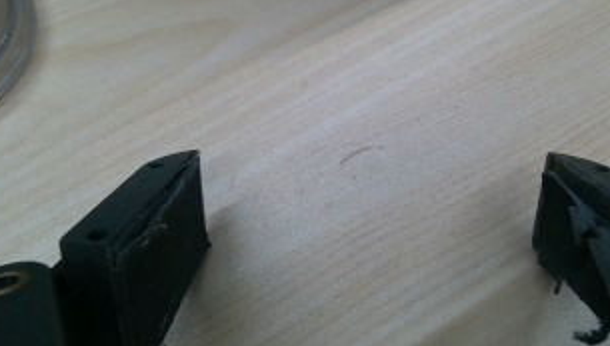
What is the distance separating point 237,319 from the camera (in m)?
0.097

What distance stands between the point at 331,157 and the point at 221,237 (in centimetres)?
3.4

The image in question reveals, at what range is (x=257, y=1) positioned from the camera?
139 millimetres

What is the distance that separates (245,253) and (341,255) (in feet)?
0.073

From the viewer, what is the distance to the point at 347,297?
97 millimetres

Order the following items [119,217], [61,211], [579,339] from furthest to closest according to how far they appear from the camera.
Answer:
[61,211] > [579,339] > [119,217]

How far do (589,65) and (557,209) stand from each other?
6.7 cm

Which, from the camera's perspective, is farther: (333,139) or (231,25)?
(231,25)

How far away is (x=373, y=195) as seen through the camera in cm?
10.7

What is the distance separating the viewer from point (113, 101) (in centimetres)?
12.5

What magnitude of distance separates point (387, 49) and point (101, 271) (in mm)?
99

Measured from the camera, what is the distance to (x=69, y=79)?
0.129 metres

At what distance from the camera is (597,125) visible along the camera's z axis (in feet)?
0.368

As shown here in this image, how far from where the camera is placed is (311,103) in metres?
0.120

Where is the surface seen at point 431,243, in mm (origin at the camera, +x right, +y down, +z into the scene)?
(30, 16, 101)

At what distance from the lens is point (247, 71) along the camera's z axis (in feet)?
0.417

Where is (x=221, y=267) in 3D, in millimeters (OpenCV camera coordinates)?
(-19, 22, 102)

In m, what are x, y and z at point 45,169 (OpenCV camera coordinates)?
(-0.067, -0.001, 0.116)

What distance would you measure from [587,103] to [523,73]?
0.019 meters

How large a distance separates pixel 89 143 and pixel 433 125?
92 millimetres

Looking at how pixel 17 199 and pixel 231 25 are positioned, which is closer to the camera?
pixel 17 199

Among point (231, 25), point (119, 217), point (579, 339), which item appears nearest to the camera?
point (119, 217)
